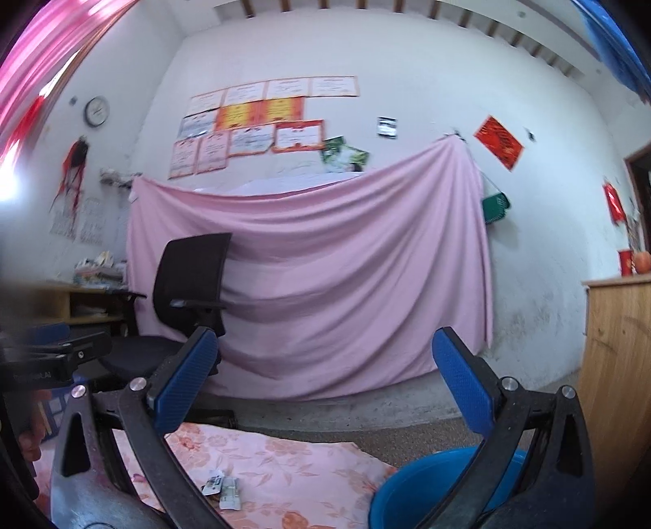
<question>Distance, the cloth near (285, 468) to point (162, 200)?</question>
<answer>1322 millimeters</answer>
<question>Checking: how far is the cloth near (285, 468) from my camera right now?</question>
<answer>251 millimeters</answer>
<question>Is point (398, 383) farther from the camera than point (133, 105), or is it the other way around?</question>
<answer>Point (133, 105)</answer>
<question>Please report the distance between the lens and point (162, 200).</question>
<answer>1116 millimeters</answer>
